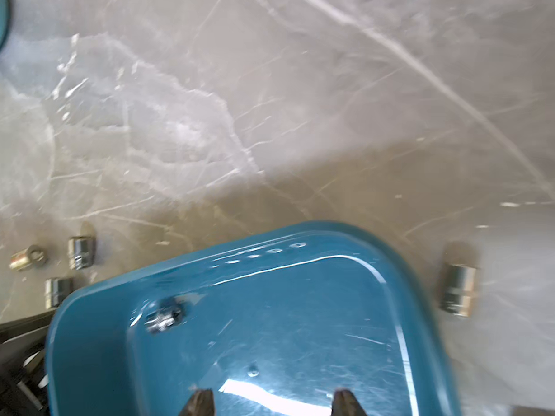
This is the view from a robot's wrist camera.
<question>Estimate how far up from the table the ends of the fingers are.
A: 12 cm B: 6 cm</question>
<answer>A</answer>
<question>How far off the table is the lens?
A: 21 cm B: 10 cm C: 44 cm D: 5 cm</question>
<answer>A</answer>
